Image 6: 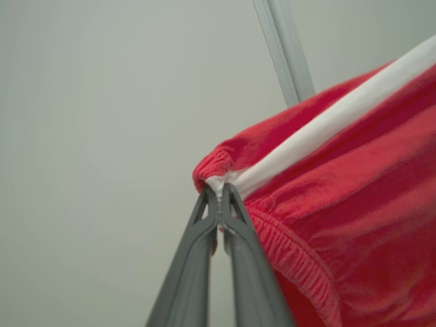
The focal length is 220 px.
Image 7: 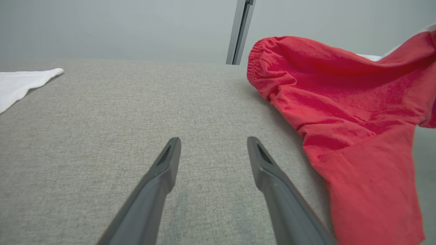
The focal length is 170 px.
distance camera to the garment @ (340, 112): 21.1 cm.
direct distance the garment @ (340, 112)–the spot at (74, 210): 28.8 cm.
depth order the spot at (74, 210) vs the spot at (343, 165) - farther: The spot at (343, 165).
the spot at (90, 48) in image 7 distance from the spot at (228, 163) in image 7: 60.6 cm.
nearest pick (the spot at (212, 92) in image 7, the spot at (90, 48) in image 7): The spot at (212, 92) in image 7.
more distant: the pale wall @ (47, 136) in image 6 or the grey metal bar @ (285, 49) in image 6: The grey metal bar.
